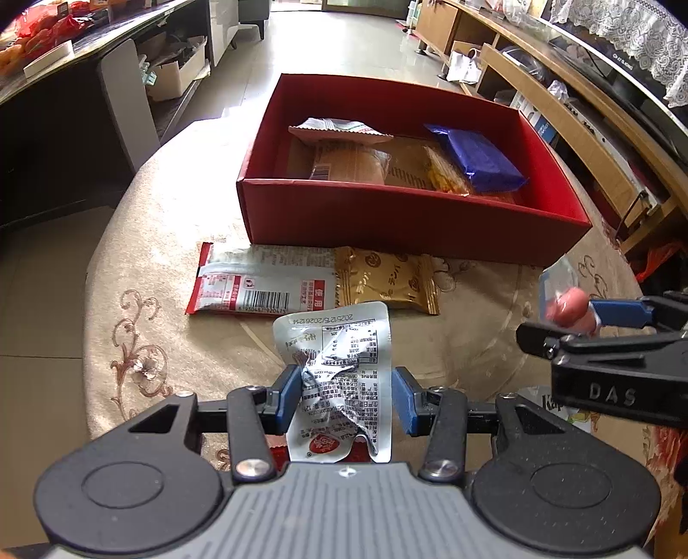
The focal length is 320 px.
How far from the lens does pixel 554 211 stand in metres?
0.249

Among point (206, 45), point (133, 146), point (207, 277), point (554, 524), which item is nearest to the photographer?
point (554, 524)

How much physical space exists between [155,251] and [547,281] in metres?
0.280

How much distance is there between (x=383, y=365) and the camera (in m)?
0.151

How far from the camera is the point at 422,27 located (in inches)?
43.16

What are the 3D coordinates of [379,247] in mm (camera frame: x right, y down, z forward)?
(25, -38, 238)

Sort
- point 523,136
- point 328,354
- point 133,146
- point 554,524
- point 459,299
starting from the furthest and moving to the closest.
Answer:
point 133,146 > point 523,136 > point 459,299 > point 328,354 > point 554,524

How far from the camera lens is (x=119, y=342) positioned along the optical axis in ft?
0.620

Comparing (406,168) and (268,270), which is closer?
(268,270)

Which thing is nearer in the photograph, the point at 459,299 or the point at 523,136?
the point at 459,299

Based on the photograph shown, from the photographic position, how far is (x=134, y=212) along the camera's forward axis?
242mm

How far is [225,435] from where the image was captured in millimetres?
174

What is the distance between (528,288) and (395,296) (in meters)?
0.132

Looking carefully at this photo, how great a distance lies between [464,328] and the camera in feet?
0.745

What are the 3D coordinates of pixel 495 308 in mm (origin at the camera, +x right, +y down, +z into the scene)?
(120, 8, 239)

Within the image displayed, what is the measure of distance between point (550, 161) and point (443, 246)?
158 mm

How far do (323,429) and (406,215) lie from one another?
144 millimetres

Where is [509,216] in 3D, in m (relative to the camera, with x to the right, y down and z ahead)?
(0.118, -0.059, 0.204)

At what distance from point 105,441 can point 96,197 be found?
558mm

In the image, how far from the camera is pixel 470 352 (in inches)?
8.62

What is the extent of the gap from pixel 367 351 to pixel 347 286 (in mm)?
73

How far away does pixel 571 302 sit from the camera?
15.7cm
